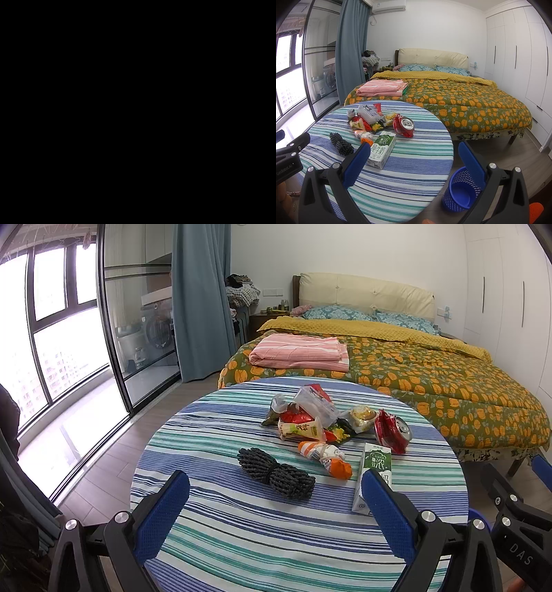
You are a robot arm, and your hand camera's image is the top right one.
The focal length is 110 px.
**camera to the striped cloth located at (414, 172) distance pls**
approx. 24.8 centimeters

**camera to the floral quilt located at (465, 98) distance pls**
approx. 71.0 centimeters

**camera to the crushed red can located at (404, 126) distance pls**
approx. 34.6 centimeters

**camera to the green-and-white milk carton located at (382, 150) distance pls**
approx. 26.7 centimeters

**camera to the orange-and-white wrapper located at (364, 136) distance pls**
approx. 32.0 centimeters

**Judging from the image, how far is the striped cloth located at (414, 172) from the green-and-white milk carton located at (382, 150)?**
approx. 10.2 centimeters

